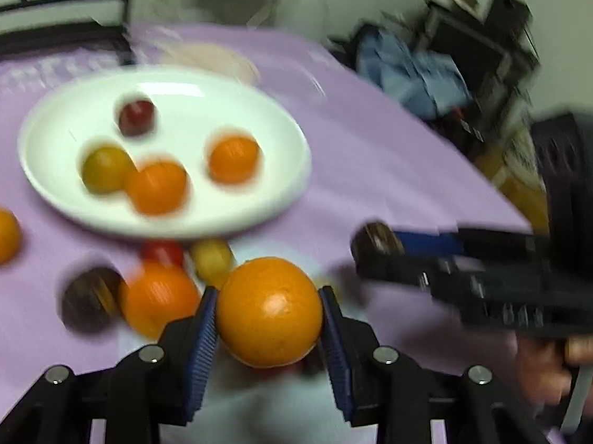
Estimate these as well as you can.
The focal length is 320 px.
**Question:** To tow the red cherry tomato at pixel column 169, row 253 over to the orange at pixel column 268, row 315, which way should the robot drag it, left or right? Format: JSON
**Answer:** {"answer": "right"}

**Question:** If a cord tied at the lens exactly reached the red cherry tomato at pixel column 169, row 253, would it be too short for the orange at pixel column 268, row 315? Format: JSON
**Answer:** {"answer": "no"}

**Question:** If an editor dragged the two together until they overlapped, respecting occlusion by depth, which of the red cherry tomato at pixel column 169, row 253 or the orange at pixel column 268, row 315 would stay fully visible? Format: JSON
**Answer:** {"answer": "the orange"}

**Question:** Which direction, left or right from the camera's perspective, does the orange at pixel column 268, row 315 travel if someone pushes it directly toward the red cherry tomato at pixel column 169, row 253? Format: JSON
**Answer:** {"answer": "left"}

